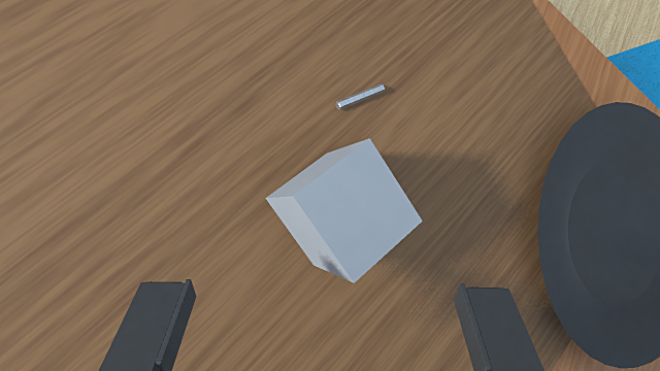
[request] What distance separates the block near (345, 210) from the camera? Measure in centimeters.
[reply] 16.2cm
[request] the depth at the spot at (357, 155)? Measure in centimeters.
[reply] 16.5cm
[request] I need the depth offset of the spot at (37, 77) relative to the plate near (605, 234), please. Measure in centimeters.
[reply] -12.7cm
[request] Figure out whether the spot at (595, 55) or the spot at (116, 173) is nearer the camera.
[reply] the spot at (116, 173)
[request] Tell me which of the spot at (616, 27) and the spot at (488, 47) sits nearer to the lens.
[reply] the spot at (488, 47)
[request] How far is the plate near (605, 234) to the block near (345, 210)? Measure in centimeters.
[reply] 24.5cm
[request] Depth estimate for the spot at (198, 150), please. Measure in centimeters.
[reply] 19.1cm
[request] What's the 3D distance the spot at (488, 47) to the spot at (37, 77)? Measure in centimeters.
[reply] 26.0cm
